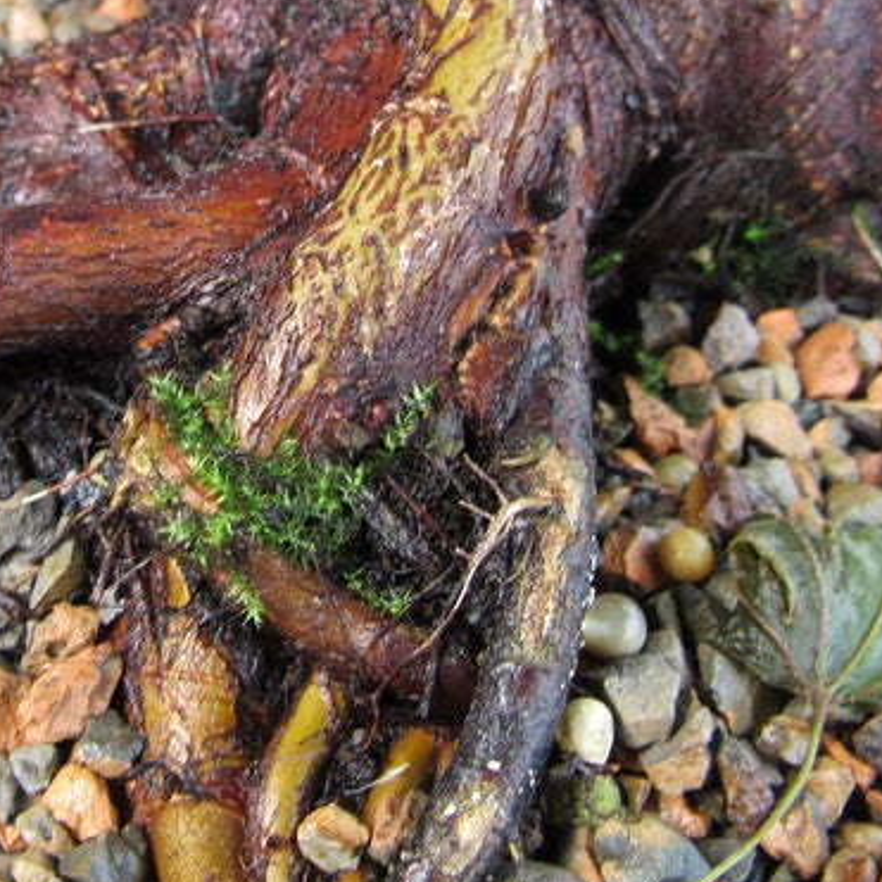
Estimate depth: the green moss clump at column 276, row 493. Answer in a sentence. The estimated depth of the green moss clump at column 276, row 493 from the camera is 9 centimeters.
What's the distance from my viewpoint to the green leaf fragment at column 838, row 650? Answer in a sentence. The camera is separated from the green leaf fragment at column 838, row 650 by 10 centimeters.
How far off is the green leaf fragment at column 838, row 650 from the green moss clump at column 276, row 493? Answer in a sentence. The distance from the green moss clump at column 276, row 493 to the green leaf fragment at column 838, row 650 is 3 centimeters.
